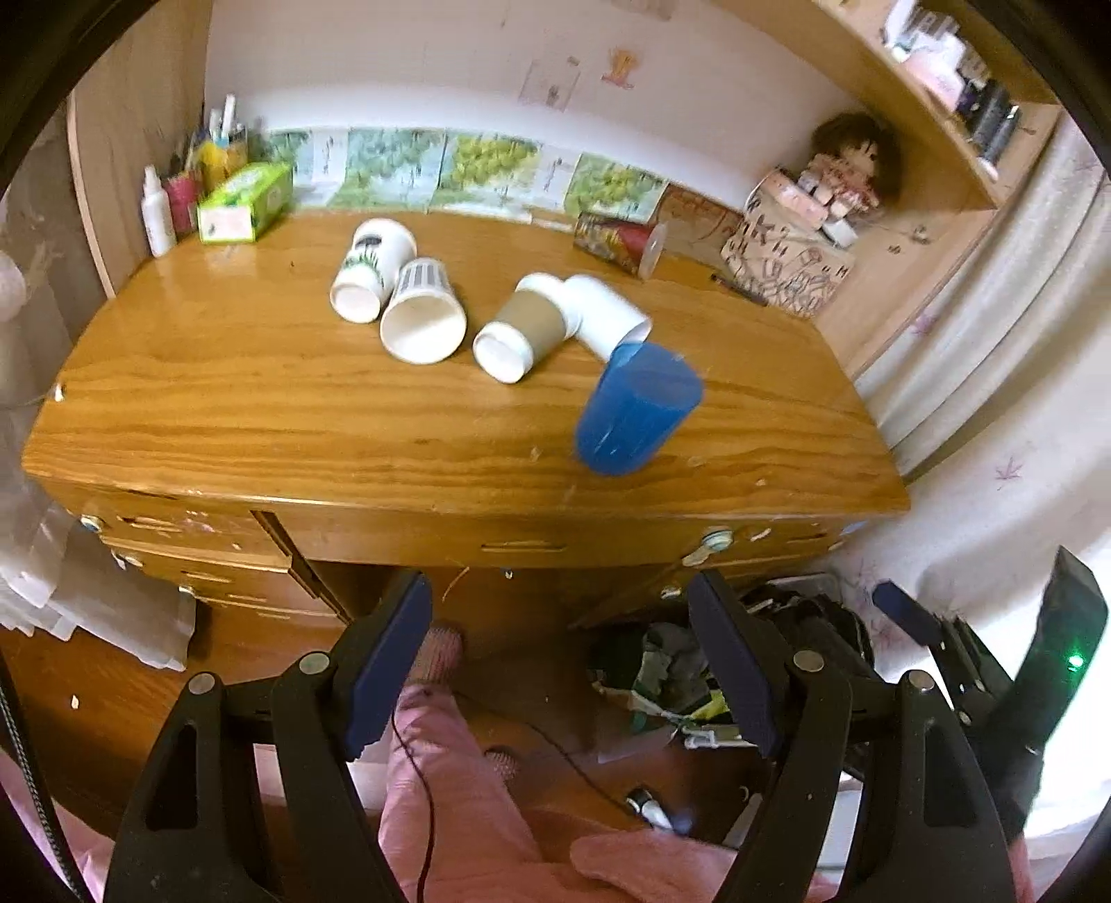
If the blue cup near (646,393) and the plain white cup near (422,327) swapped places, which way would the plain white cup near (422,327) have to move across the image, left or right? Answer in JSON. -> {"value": "right"}
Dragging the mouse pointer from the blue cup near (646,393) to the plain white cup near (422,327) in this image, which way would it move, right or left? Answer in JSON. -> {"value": "left"}
